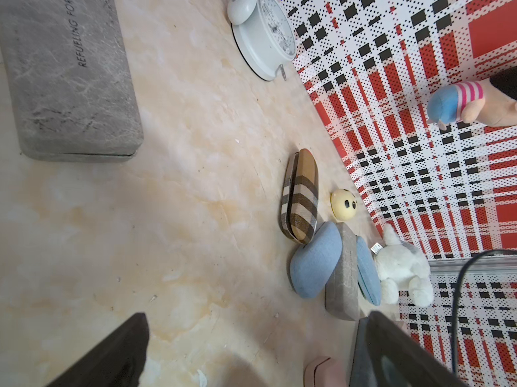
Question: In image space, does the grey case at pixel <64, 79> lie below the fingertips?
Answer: no

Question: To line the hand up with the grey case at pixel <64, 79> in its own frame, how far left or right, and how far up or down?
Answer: left 0.117 m; up 0.086 m

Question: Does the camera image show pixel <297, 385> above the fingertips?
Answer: no

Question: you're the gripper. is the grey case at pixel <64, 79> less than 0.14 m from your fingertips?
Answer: no

